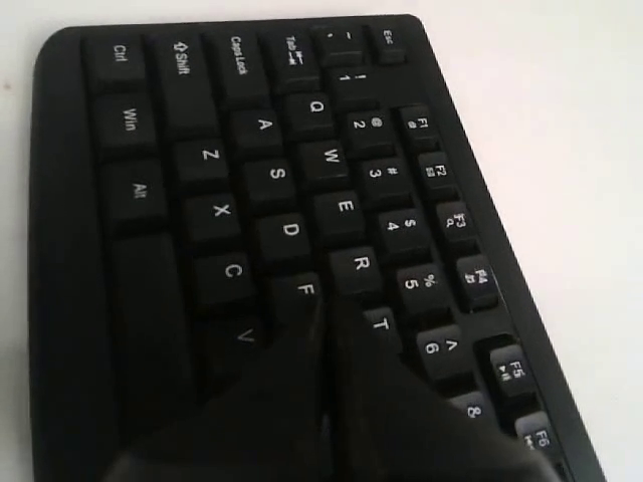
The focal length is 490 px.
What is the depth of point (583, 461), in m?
0.142
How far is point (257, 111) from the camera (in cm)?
16.2
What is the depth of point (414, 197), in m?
0.166
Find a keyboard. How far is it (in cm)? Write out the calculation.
Pixel: (235, 173)
Edges: (29, 248), (510, 248)
Apparent size = 510 − 29 = 481 px
Actual size ≈ 14.7 cm
Distance = focal length × actual size ÷ apparent size = 490 × 14.7 ÷ 481 = 15.0 cm
